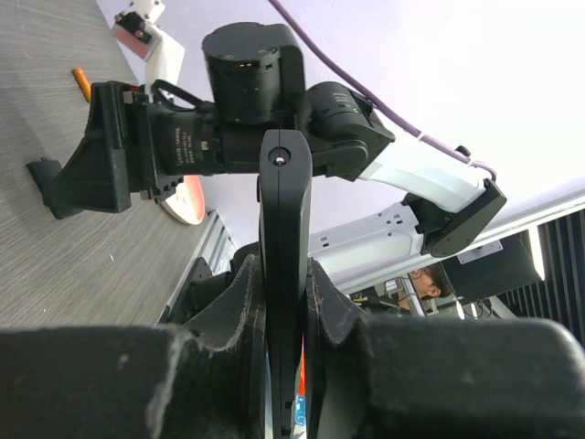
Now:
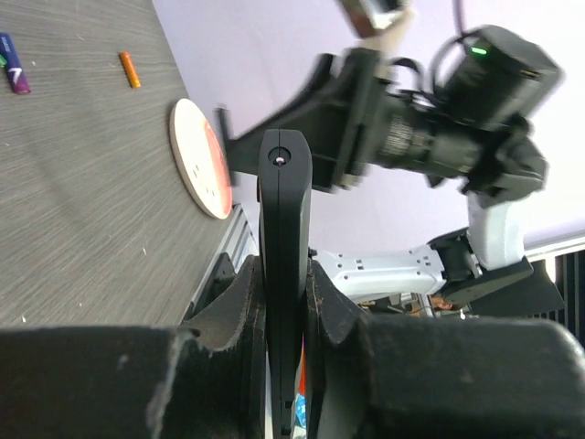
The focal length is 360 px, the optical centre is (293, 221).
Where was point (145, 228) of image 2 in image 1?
[112, 236]
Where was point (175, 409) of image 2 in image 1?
on the gripper
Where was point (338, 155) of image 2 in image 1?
hidden
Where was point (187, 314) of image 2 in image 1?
[163, 317]
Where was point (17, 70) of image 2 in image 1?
out of view
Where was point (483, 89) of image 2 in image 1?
moved
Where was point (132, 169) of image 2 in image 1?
hidden
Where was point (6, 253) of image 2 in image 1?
out of view
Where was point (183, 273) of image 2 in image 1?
[156, 278]
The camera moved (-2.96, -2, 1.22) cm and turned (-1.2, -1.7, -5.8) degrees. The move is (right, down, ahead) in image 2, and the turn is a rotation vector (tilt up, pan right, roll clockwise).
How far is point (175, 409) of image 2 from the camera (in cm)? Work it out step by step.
Match in image 1: it moves with the camera, so can't triangulate
Depth by eye ≈ 3.4 cm
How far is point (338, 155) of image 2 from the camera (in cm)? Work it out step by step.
Match in image 1: hidden, so can't triangulate
Depth by eye ≈ 25.9 cm
